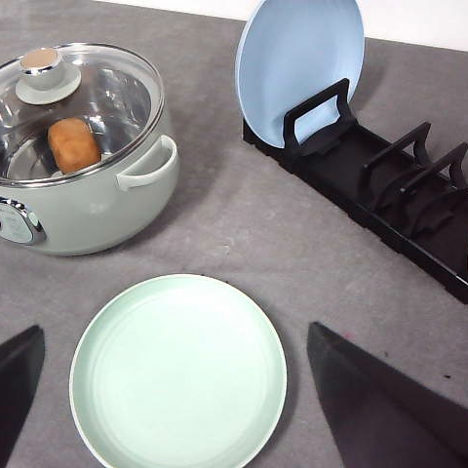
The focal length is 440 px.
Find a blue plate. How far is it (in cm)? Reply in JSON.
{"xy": [300, 46], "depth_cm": 55.1}
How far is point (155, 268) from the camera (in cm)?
51.0
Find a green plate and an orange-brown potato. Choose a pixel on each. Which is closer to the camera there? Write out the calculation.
Green plate: at (179, 370), depth ≈ 42.7 cm
Orange-brown potato: at (75, 150), depth ≈ 50.7 cm
Comparison: 42.7 < 50.7
Closer: green plate
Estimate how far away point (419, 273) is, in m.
0.468
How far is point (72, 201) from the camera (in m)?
0.437
